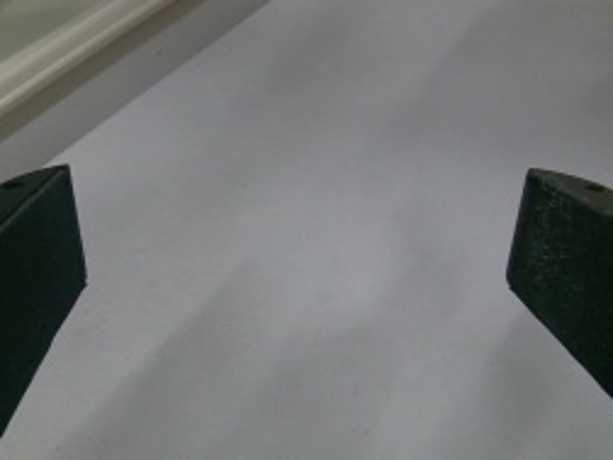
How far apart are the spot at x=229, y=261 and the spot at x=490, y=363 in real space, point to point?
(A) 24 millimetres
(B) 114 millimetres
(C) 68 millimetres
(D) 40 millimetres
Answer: C
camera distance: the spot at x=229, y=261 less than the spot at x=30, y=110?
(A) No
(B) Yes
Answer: B
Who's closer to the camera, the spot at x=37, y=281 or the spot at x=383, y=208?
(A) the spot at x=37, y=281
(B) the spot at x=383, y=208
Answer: A
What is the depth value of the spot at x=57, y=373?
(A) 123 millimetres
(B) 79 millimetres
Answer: A
